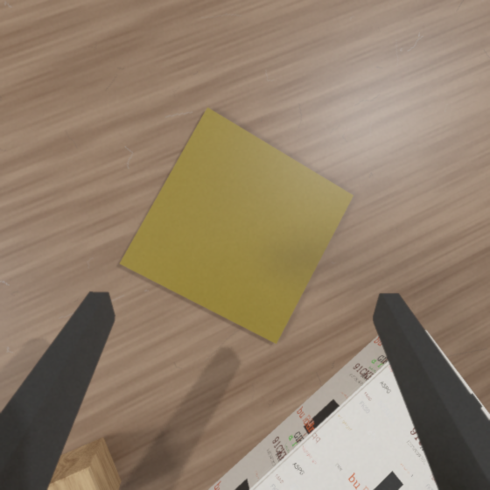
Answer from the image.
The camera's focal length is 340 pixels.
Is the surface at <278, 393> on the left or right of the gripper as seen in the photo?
right

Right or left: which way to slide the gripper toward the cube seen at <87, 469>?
left

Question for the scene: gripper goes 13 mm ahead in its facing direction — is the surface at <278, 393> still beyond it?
Yes

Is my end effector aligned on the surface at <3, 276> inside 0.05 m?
No

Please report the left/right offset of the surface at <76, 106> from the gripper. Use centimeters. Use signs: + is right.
-8.2

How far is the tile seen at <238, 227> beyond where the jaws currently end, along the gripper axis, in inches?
2.6

